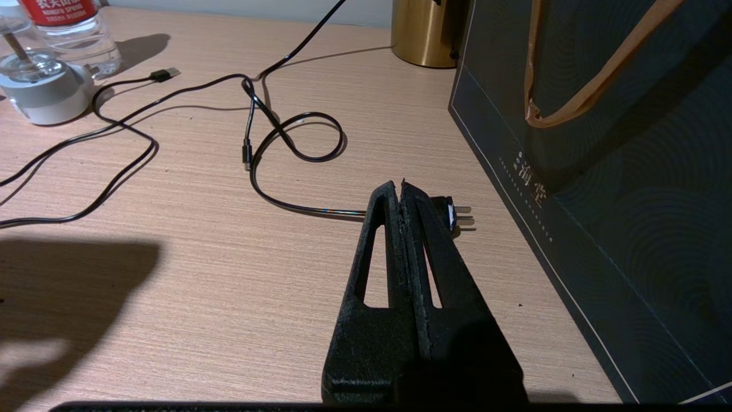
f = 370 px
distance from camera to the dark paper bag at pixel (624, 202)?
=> From the viewpoint of this photo, the dark paper bag at pixel (624, 202) is 0.194 m away.
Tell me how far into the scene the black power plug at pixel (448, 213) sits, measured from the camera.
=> The photo places the black power plug at pixel (448, 213) at a depth of 0.283 m.
